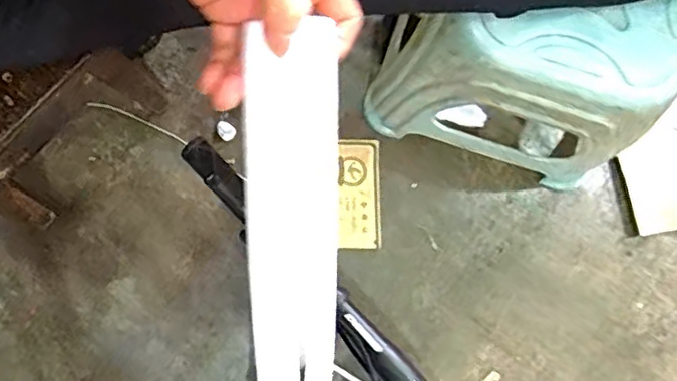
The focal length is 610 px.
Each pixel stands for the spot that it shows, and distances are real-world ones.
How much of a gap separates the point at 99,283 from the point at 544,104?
52.0cm

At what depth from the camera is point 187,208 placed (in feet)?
2.415

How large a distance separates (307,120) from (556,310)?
0.534 metres

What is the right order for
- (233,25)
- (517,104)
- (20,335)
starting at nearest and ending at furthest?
(233,25) → (517,104) → (20,335)

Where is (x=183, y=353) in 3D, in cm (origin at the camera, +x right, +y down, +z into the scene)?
(-18.2, 18.7, 70.9)

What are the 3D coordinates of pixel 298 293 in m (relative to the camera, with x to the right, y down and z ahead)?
(-0.027, 0.064, 0.395)

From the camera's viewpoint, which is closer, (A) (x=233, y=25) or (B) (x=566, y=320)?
(A) (x=233, y=25)

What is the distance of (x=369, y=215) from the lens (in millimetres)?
743

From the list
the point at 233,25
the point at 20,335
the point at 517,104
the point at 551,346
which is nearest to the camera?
the point at 233,25

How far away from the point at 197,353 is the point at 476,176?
1.298 ft

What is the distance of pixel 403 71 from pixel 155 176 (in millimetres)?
321

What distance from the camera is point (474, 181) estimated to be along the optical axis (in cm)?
78.4

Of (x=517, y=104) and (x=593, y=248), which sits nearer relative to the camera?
(x=517, y=104)

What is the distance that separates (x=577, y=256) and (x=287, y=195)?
532 mm

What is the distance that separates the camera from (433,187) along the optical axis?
771mm

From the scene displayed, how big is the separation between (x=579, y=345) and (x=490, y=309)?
10.7cm

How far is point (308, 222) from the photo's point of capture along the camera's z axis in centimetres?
37.8

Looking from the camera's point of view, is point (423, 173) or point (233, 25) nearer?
point (233, 25)

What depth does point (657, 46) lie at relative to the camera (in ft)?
1.935

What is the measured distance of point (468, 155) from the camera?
78.0 cm

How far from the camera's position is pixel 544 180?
79.3 centimetres

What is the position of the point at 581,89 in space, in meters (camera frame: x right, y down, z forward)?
(0.213, -0.092, 0.582)

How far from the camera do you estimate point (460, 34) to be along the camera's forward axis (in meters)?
0.581
